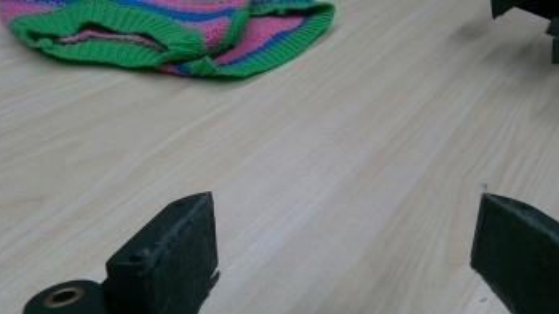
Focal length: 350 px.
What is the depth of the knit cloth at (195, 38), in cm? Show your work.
Real size ≈ 19.7 cm
Opposite edges: (19, 38), (315, 38)
Apparent size = 315 - 19 = 296 px
Depth = focal length · real size / apparent size = 350 · 19.7 / 296 = 23.3 cm
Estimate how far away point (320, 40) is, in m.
0.280
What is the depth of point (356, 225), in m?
0.171
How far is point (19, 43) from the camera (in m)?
0.230
